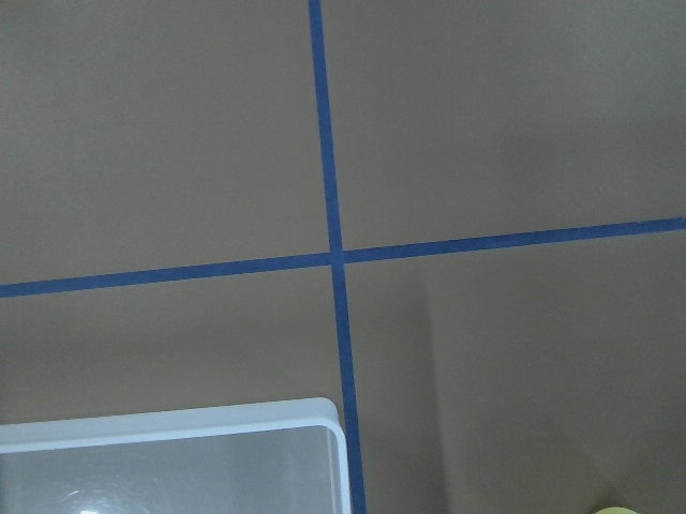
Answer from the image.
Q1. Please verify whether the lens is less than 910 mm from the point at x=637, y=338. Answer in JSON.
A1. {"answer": true}

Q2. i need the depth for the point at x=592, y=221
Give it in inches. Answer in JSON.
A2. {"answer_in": 15.1}

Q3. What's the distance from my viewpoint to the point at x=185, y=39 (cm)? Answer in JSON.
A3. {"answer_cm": 40.1}

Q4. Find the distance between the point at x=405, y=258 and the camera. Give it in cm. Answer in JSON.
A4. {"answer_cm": 38.6}

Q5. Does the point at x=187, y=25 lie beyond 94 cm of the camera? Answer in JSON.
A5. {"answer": false}

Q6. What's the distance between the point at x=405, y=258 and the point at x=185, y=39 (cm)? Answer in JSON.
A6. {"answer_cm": 24.9}

